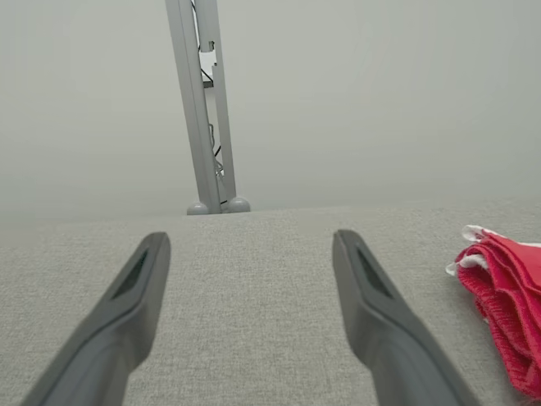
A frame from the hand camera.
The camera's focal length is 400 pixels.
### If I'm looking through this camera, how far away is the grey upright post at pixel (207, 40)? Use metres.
0.598 metres

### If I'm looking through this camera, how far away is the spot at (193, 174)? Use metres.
0.685 metres

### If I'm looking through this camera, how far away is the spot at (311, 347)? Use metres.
0.236 metres

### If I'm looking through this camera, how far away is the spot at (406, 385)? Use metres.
0.069 metres

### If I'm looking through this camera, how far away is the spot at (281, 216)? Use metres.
0.396 metres

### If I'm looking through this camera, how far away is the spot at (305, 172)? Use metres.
0.696 metres

